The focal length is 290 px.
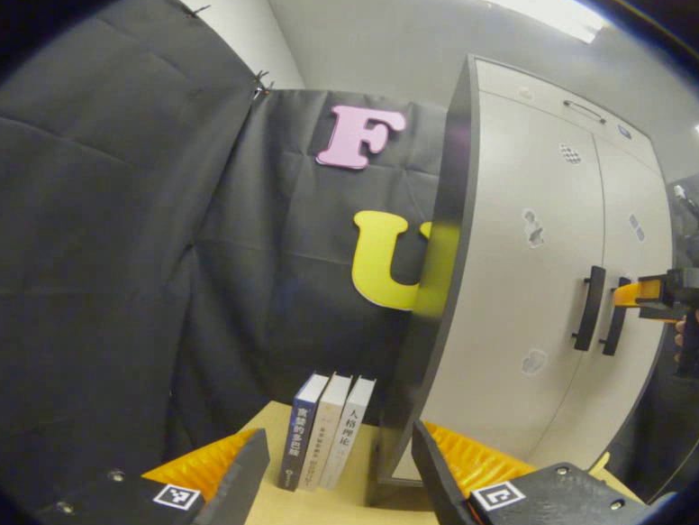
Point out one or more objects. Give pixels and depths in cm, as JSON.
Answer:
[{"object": "cabinet", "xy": [531, 259], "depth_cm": 38.7}]

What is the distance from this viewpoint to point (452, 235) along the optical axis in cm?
45.8

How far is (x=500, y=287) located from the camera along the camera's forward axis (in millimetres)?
390

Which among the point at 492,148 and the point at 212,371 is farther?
the point at 212,371

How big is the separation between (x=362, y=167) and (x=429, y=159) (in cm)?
24.6

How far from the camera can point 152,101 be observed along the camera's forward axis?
56.2 centimetres

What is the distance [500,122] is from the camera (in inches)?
16.38

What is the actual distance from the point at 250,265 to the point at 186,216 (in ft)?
0.932

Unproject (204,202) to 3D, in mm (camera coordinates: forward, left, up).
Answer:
(887, 492, 245)

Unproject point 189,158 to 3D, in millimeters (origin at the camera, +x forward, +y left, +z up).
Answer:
(770, 504, 394)

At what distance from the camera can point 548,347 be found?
0.367m

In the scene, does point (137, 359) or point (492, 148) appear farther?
point (137, 359)

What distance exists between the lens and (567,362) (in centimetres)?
35.7

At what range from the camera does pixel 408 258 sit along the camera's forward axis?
91.4cm

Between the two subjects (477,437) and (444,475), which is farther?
(477,437)

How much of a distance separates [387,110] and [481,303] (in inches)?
38.68

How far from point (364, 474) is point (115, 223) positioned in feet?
3.183

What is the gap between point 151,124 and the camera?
23.32 inches
